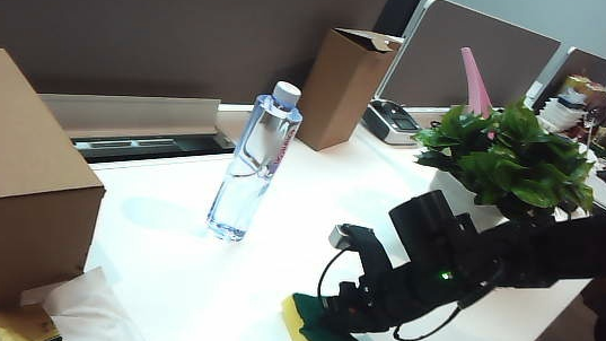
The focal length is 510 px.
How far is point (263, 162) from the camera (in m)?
0.654
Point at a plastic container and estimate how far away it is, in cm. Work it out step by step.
Pixel: (274, 120)
Edge pixels: (234, 150), (276, 171)
Apparent size = √((276 − 234)² + (171 − 150)²) = 47 px
Real size ≈ 6.0 cm
Depth = focal length × real size ÷ apparent size = 510 × 6.0 ÷ 47 = 65.1 cm
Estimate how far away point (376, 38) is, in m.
1.048
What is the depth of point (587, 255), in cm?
42.5
